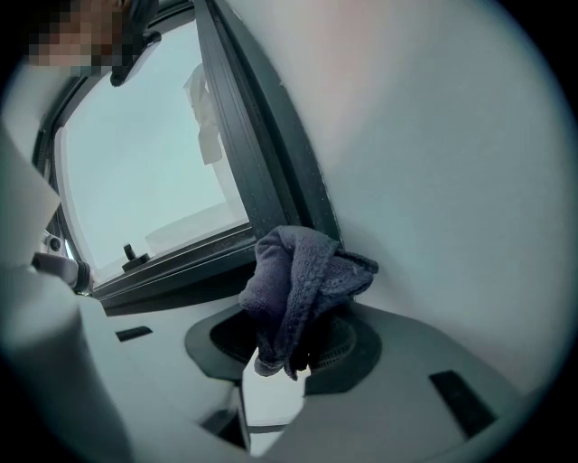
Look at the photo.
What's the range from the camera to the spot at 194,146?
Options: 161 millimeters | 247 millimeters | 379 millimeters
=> 247 millimeters
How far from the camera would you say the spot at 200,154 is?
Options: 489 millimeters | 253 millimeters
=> 253 millimeters
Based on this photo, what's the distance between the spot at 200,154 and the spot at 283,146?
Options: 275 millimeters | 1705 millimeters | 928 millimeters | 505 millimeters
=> 275 millimeters
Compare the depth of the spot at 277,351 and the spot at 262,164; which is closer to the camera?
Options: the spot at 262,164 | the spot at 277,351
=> the spot at 277,351
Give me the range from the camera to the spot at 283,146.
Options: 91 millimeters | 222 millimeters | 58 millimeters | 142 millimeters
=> 91 millimeters
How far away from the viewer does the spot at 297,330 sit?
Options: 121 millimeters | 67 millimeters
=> 67 millimeters
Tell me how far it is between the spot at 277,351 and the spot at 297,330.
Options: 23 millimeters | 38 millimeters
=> 23 millimeters
